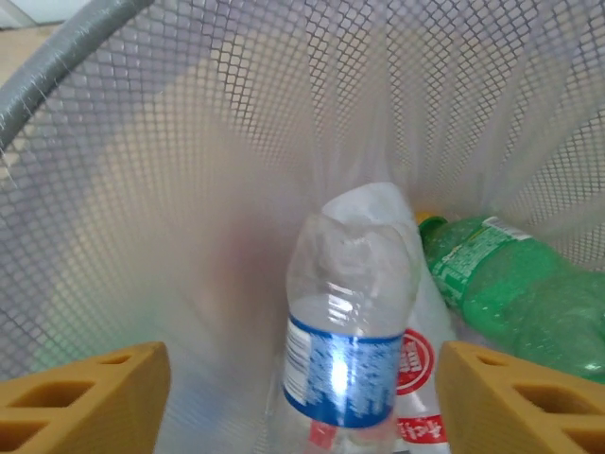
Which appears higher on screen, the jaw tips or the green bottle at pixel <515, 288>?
The green bottle at pixel <515, 288>
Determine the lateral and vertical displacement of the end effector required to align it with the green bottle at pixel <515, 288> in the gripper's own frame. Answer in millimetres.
Right by 105 mm and down by 38 mm
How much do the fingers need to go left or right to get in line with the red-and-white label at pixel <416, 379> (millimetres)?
Right by 59 mm
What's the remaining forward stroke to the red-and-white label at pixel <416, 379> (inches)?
Approx. 2.7 in
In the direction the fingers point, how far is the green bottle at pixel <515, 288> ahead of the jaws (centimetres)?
Approx. 8.2 cm
